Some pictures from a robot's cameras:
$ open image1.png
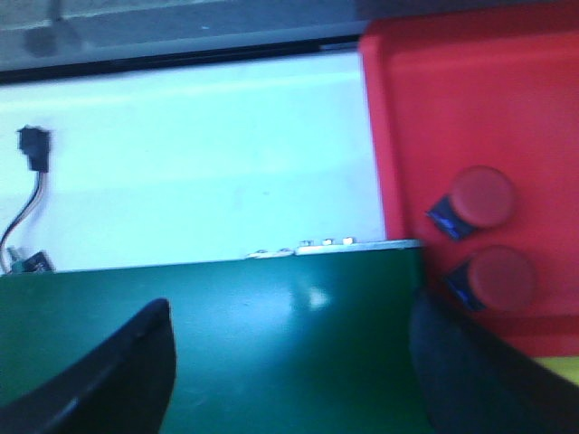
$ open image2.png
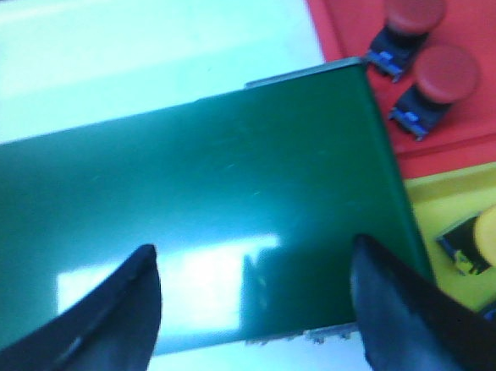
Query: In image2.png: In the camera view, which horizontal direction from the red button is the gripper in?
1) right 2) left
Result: 2
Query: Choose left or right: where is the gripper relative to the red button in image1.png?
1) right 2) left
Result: 2
